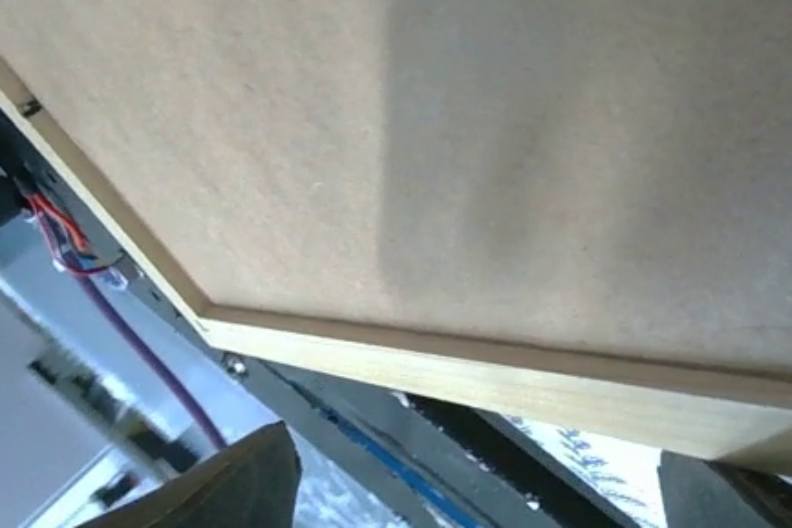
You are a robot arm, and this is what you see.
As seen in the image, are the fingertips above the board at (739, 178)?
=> no
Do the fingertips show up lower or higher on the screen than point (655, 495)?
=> higher
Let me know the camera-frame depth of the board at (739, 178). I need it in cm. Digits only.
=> 8.4
